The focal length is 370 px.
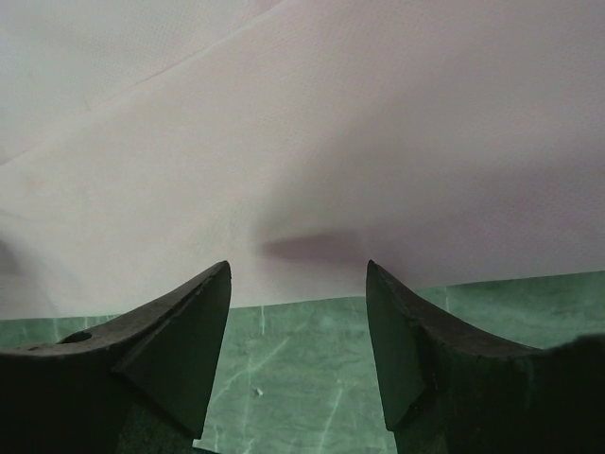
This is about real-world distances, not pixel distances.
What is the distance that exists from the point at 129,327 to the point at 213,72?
10.5 centimetres

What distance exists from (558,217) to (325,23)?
0.338 ft

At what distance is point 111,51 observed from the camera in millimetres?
156

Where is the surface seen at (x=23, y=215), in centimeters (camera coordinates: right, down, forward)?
(-17.7, -0.6, 22.6)

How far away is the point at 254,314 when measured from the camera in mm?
196

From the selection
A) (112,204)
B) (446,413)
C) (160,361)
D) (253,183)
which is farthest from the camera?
(112,204)

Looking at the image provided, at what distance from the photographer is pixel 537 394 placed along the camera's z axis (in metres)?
0.041

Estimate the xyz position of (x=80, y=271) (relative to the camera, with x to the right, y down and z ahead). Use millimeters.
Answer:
(-144, 29, 232)

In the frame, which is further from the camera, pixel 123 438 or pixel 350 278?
pixel 350 278

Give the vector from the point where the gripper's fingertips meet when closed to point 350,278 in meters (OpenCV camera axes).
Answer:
(0.023, 0.005, 0.016)

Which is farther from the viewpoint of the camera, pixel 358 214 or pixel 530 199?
pixel 358 214

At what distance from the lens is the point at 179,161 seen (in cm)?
16.9

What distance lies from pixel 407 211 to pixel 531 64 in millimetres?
61

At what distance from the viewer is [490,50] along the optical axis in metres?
0.112

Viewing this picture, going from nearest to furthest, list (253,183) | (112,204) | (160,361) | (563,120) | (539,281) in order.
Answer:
(160,361)
(563,120)
(539,281)
(253,183)
(112,204)

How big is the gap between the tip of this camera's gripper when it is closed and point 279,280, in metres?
0.033

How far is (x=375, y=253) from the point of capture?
0.511 ft

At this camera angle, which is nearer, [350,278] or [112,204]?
[350,278]

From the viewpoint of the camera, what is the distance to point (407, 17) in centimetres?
11.6

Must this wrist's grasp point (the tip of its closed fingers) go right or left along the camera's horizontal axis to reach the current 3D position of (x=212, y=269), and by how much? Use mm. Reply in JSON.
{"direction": "left", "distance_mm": 30}

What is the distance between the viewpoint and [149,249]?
7.91 inches

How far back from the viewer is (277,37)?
0.132 metres

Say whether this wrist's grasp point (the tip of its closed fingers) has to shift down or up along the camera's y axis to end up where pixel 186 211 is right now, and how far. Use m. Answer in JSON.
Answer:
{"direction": "up", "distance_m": 0.025}

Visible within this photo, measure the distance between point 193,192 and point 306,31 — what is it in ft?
0.288

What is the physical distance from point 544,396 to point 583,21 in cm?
11.0

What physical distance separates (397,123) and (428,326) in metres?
0.076

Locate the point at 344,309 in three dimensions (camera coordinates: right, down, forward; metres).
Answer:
(0.016, 0.040, 0.174)
